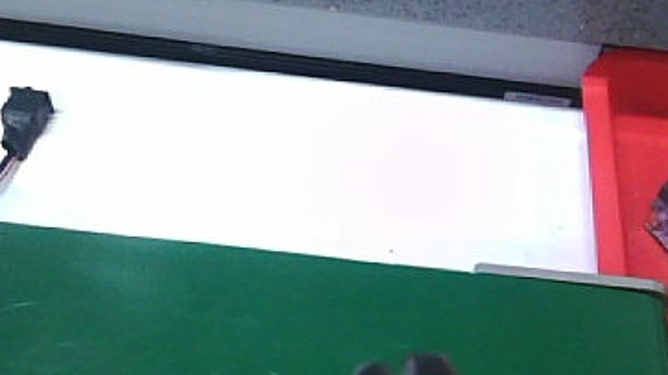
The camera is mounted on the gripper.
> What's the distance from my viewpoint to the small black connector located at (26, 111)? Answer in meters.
Looks like 0.476 m.
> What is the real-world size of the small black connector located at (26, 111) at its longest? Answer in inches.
Estimated 1.5 in.
